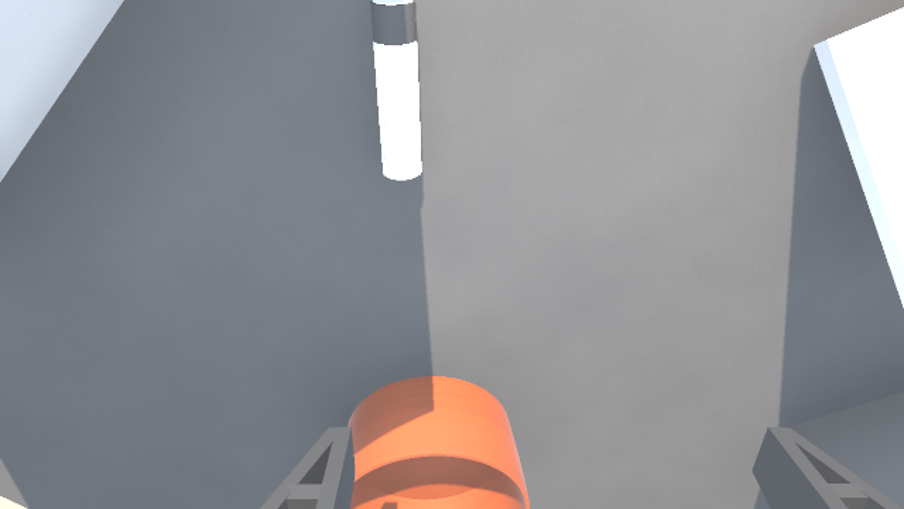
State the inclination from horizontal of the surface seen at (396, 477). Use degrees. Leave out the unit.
0
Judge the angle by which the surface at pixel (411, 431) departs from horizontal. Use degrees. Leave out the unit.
87
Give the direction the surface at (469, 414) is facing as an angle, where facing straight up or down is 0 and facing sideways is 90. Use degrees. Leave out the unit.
86
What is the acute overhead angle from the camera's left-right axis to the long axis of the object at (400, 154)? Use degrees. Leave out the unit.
90
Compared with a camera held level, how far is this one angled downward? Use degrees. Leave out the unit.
56
